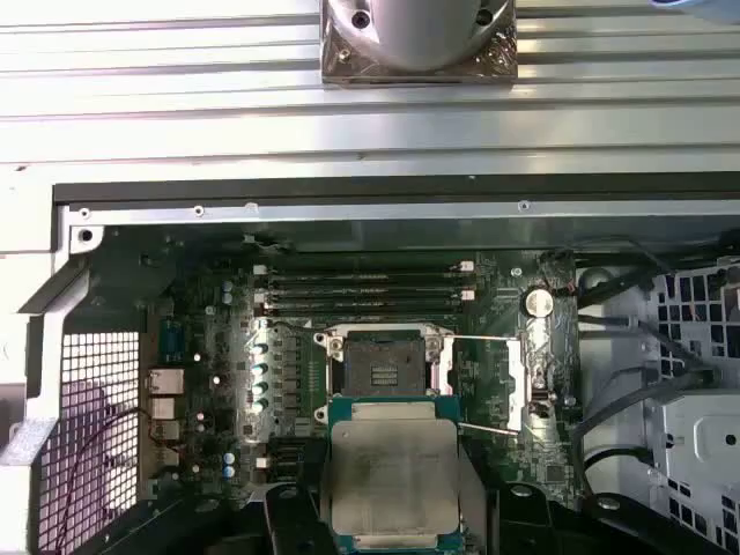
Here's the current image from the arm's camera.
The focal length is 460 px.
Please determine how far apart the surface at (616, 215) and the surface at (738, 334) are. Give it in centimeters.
14.4cm

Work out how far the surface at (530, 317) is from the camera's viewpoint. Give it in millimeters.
336mm

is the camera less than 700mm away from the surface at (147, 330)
Yep

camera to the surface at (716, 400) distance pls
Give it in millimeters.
250mm

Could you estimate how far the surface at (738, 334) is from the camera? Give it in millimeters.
264mm

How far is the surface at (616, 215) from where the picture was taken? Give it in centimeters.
19.3cm

